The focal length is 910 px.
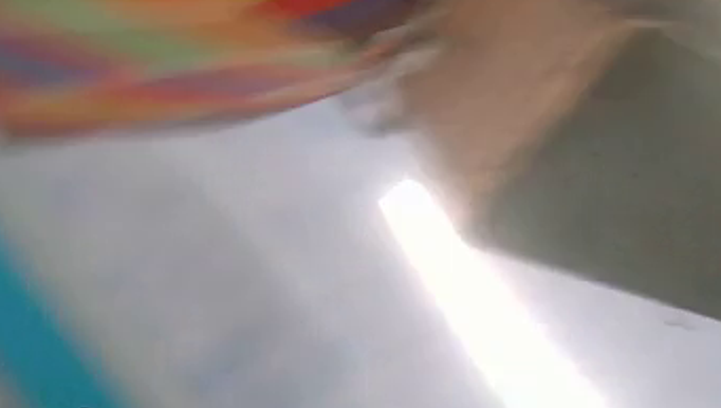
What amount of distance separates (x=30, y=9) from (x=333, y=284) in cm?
10.6

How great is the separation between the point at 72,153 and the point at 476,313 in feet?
0.382

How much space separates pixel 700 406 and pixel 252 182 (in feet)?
0.458

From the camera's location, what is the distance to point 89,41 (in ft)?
0.781

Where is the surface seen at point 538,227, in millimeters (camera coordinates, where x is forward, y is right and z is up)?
(249, 48, -7)

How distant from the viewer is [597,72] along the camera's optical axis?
0.250 meters

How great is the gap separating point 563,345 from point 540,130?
6.0cm

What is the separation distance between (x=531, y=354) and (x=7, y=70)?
0.159 metres

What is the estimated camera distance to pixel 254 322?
242mm

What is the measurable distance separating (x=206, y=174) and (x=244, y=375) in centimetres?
5.5

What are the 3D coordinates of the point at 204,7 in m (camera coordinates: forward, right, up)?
(0.240, -0.041, 0.050)

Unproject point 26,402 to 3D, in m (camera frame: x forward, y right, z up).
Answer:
(0.238, -0.091, -0.054)

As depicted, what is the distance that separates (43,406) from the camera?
0.238 metres

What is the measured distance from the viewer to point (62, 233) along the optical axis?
0.240 metres

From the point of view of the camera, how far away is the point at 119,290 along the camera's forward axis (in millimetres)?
241

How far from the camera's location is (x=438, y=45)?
0.246m

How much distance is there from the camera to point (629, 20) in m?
0.251

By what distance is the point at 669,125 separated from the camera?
25.3cm
